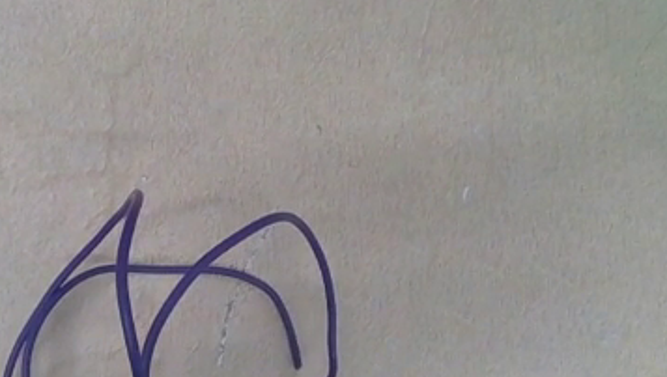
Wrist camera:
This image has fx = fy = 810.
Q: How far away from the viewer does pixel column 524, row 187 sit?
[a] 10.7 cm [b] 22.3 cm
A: [b]
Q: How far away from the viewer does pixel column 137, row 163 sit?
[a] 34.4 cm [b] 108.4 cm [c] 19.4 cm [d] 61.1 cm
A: [c]
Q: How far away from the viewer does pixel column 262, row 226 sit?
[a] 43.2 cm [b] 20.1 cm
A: [b]
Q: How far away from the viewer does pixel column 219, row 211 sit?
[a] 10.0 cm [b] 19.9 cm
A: [b]
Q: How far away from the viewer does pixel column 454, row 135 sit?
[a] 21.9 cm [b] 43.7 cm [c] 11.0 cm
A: [a]
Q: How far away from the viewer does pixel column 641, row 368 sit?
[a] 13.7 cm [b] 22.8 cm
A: [b]
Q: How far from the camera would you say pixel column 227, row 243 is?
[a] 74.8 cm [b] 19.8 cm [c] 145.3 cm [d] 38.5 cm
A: [b]
